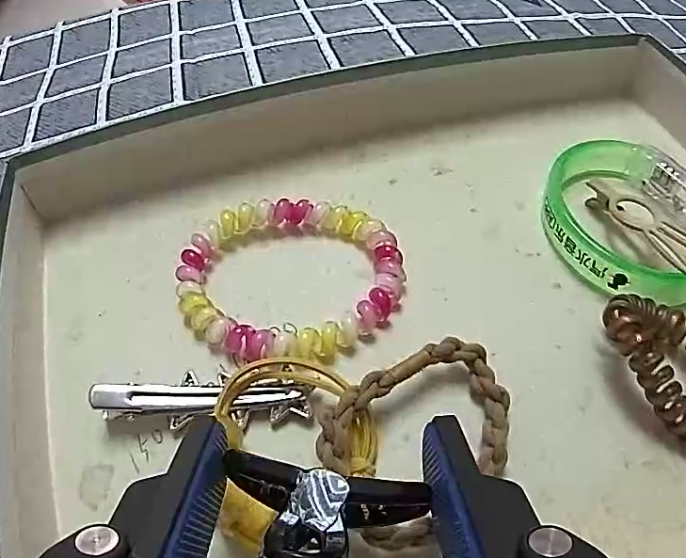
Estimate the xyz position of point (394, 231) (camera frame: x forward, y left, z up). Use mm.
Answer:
(201, -18, 16)

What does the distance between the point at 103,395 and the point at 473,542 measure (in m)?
0.11

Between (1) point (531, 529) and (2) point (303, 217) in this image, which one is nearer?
(1) point (531, 529)

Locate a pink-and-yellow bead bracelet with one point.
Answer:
(292, 275)

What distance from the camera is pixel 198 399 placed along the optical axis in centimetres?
15.3

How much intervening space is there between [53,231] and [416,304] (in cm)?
14.1

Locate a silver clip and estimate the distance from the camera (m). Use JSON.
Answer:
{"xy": [151, 397], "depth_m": 0.152}

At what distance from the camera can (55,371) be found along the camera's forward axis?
170 millimetres

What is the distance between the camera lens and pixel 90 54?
30.9cm

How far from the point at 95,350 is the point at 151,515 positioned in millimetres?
105

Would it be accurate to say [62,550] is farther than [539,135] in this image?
No

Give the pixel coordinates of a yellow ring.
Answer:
[287,372]

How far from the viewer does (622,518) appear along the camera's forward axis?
0.14m

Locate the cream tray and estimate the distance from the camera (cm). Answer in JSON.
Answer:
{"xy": [19, 242], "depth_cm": 18.1}

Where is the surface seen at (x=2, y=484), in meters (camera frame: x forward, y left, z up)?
(0.120, 0.085, -0.051)

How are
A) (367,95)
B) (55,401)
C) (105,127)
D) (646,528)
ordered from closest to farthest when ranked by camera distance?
(646,528) → (55,401) → (105,127) → (367,95)

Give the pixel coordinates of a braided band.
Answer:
(419, 402)

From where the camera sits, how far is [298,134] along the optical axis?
22.0cm

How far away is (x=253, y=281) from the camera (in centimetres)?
18.9

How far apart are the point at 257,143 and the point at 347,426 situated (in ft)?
0.39

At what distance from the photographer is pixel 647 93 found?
0.25 m

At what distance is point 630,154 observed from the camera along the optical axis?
209 millimetres

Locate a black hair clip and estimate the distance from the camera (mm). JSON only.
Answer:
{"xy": [311, 524], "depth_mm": 99}
